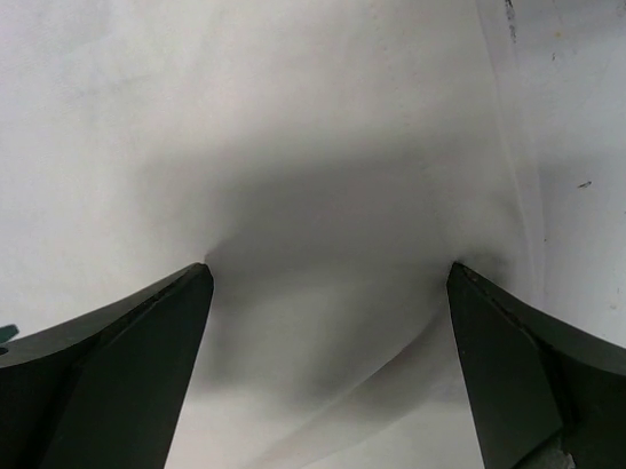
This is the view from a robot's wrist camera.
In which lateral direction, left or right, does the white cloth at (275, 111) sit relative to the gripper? Left
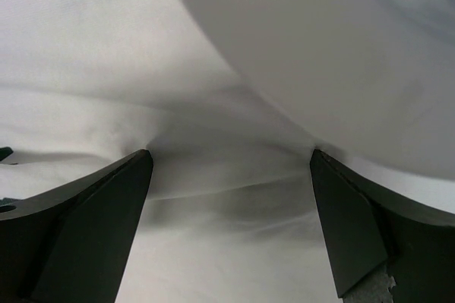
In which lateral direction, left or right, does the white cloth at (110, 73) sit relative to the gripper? Left
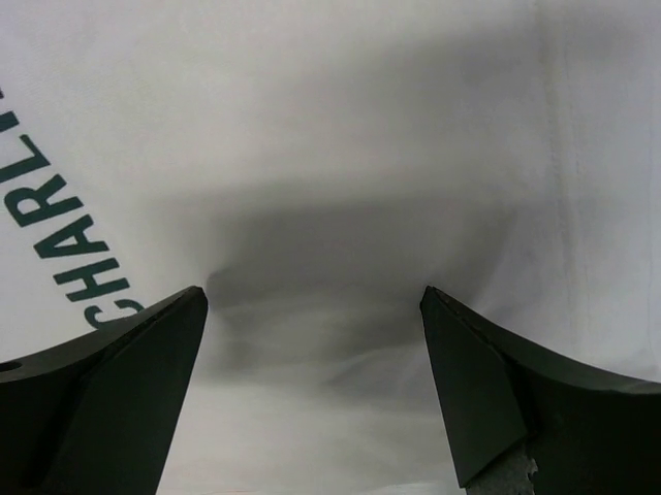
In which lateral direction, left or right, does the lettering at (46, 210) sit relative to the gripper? Left
